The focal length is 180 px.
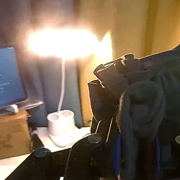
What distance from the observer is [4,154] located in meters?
0.422

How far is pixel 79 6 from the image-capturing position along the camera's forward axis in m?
0.398

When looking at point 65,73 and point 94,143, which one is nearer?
point 94,143

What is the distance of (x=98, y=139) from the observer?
3.47 inches

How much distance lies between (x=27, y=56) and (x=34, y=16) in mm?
112

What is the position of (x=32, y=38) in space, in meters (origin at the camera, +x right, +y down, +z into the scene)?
(-0.155, -0.123, 0.421)

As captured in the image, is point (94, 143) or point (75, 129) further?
point (75, 129)

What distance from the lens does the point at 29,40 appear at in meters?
0.424

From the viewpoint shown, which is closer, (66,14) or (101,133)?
(101,133)

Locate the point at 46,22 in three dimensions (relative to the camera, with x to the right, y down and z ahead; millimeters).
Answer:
(-115, -158, 397)

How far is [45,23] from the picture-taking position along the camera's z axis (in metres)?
0.399

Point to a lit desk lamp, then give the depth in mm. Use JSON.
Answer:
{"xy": [62, 43], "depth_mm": 431}

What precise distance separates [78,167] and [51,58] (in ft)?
1.364

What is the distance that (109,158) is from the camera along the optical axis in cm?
7.9

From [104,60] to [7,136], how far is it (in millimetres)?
333

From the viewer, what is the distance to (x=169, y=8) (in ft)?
1.375

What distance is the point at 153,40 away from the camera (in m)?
0.488

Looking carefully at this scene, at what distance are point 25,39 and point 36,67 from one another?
0.082 m
